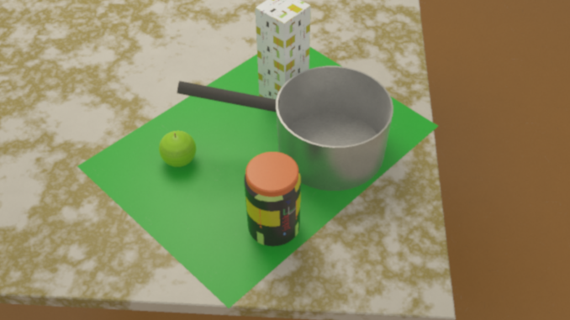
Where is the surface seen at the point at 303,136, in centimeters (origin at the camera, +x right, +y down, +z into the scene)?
(3.4, -4.4, 119.4)

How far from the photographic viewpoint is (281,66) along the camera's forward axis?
3.774ft

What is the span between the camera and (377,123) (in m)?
1.184

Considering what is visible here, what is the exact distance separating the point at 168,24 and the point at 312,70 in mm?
432

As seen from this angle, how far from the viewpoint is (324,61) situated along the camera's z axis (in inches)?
52.79

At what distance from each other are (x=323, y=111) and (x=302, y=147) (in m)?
0.202

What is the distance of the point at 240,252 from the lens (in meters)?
1.033

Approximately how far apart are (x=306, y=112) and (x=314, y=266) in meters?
0.332

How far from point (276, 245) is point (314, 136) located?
0.253m

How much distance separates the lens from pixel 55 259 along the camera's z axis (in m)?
1.029

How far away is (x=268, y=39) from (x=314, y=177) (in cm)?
25.7

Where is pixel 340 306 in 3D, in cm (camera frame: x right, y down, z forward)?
(8.3, 22.2, 96.9)

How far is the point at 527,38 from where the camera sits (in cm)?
275.0

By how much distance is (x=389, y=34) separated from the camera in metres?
1.403

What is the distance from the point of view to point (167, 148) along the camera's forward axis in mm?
1112

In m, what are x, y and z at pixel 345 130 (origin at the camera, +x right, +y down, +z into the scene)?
(0.113, -0.055, 1.204)

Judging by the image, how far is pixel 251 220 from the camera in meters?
1.007

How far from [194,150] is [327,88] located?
0.271 m
